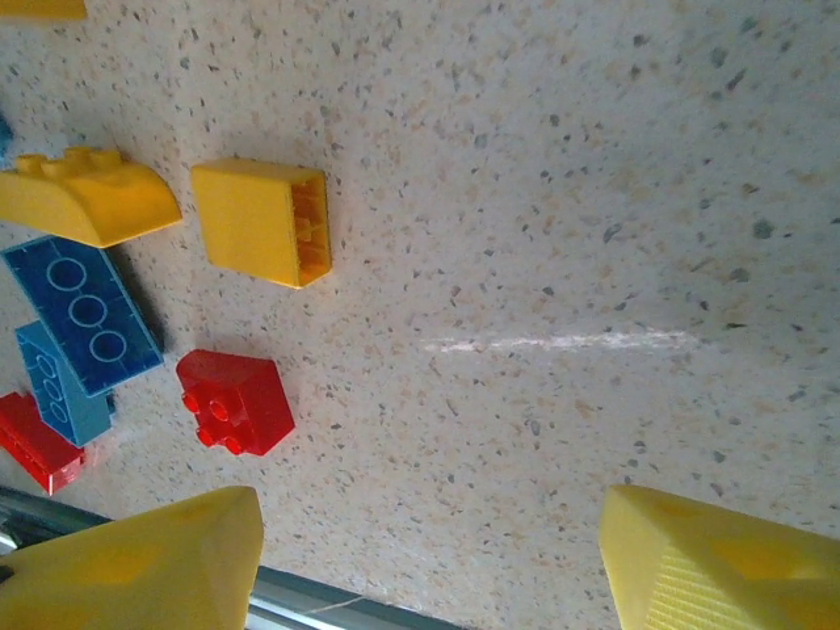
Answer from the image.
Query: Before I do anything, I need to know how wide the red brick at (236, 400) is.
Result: approximately 3.5 cm
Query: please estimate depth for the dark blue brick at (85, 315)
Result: approximately 20.6 cm
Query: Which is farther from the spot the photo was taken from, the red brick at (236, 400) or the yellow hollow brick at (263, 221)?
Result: the red brick
